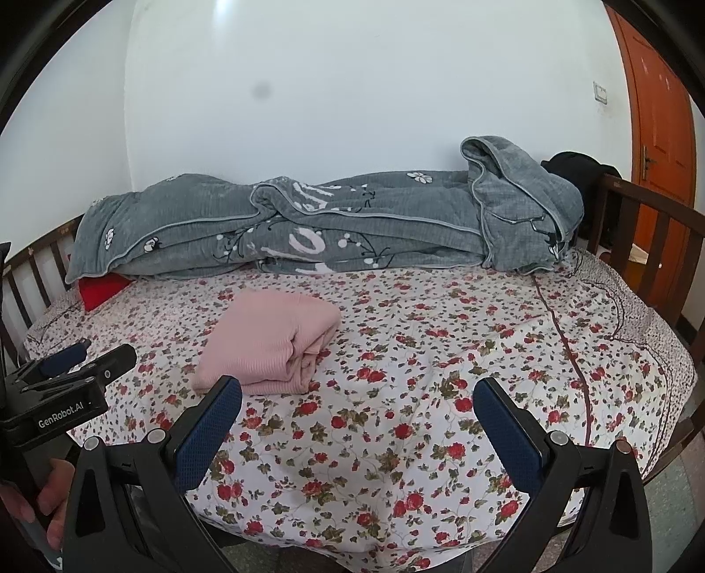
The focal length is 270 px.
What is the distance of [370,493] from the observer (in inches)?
9.54

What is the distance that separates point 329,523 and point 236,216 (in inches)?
29.52

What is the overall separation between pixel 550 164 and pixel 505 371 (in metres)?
0.721

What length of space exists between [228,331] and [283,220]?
0.399 m

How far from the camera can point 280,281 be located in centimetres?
67.7

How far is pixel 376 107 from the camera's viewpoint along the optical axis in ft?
2.515

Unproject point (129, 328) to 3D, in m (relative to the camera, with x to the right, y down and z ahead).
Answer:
(-0.594, 0.070, 0.518)

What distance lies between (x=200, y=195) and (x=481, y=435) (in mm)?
903

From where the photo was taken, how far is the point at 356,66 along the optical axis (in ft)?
2.249

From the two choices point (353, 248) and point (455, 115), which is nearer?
point (353, 248)

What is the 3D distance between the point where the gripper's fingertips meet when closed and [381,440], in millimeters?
199

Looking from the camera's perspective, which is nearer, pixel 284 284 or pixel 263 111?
pixel 284 284

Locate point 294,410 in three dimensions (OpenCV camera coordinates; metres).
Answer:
(-0.082, 0.140, 0.322)

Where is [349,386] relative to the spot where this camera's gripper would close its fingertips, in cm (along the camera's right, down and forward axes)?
(-1.2, 7.8, 22.3)

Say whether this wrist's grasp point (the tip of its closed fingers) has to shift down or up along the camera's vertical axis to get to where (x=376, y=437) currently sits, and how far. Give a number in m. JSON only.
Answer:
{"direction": "down", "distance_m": 0.121}

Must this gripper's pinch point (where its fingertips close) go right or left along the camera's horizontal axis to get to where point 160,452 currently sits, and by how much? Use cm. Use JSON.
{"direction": "left", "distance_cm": 6.1}

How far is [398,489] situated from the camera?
242 mm

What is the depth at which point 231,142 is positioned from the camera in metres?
0.834

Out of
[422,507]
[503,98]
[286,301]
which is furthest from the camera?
[503,98]

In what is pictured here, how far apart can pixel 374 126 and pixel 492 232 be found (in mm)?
555

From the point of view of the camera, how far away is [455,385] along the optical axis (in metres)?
0.326

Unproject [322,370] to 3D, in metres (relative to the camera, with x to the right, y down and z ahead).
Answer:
(-0.052, 0.100, 0.385)

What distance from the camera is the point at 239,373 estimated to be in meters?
0.324

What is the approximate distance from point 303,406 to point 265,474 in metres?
0.103

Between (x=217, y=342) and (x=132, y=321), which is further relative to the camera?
(x=132, y=321)

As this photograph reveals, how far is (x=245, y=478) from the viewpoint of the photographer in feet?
0.834

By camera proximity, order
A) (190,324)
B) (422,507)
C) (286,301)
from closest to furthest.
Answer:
(422,507) → (286,301) → (190,324)
